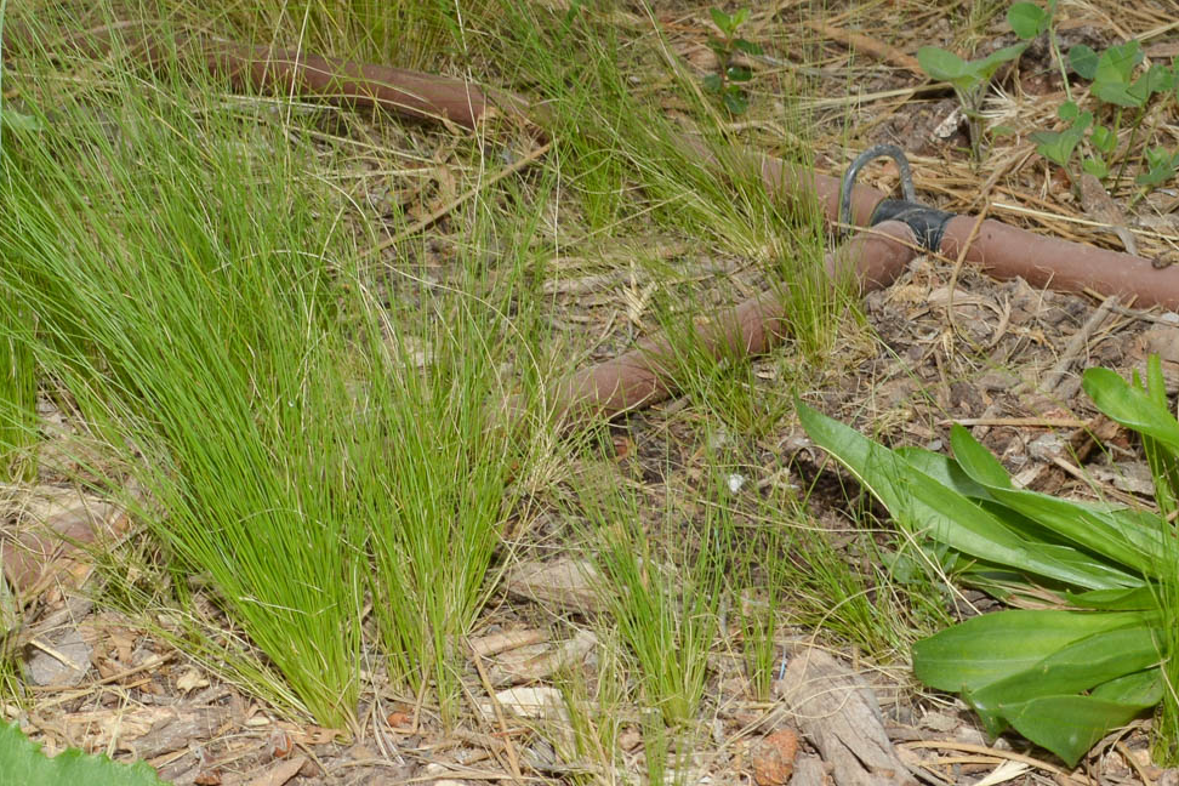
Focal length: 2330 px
Operator: The brown irrigation hose at (779, 181) nearer to the lens than the broad green leaf at (953, 511)? Write 1 for yes and 0 for no.
Robot: 0
Operator: Need depth of the dry wood piece at (855, 750) from the camera. Report lengths in cm.
Robot: around 70.1 centimeters
Operator: 69 centimeters — is the small green seedling at (730, 60) closer than that to the camera? Write 1 for yes and 0 for no.
Robot: 0
Operator: Find the distance between the small green seedling at (730, 60) and point (376, 422). Report lengths in cm.
Robot: around 35.0 centimeters
Operator: Estimate the distance from the camera to point (211, 371). Report lengths in cm.
Robot: around 76.6 centimeters
Operator: please estimate depth for point (419, 608)
Report lengths in cm.
Robot: around 72.5 centimeters
Operator: Please report the distance between the lens and point (633, 386). Report lengths in cm.
Robot: around 82.4 centimeters
Operator: Say the depth of point (376, 422). Report lengths in cm.
Robot: around 74.3 centimeters
